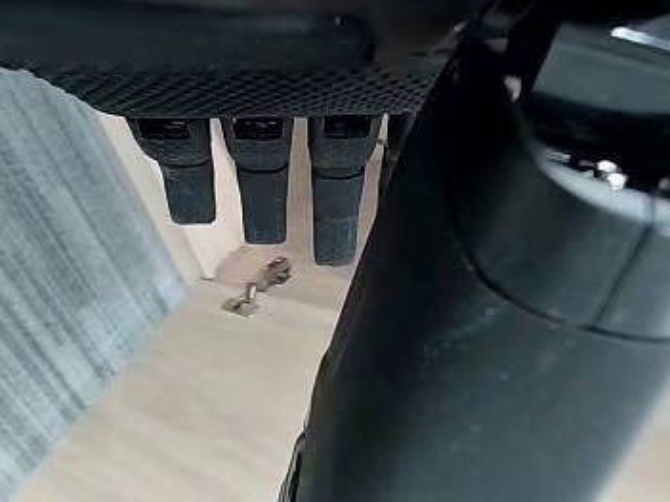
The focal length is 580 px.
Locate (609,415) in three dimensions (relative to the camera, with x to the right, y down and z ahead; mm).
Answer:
(28, 17, 62)

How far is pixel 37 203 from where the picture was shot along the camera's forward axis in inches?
26.09

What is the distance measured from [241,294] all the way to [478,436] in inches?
24.92

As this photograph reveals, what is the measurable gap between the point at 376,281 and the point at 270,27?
0.03 metres

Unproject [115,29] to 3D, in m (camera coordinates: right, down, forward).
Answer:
(-0.023, -0.023, 0.059)

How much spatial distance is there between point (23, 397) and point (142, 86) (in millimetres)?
719

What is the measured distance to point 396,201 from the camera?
2.57 inches

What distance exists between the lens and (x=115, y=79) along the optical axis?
0.285 feet

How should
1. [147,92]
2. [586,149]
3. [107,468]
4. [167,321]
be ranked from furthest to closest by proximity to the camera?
[167,321], [107,468], [147,92], [586,149]

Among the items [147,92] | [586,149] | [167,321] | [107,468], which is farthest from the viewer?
[167,321]

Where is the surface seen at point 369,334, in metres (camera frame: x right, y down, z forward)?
(0.004, 0.010, 0.068)

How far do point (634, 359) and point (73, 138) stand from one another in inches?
28.64

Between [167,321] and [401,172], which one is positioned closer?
[401,172]

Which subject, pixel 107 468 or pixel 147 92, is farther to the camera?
pixel 107 468

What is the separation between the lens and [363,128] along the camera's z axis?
0.13 metres

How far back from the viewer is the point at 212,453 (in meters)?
0.55

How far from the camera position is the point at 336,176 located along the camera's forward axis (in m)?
0.16

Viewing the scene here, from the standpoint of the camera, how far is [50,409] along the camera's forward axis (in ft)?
2.36

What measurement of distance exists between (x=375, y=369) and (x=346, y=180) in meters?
0.10

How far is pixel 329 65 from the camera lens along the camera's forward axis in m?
0.07

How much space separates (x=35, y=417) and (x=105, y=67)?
75.4 cm

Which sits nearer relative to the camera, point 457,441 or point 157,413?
point 457,441

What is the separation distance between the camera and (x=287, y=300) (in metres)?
0.65
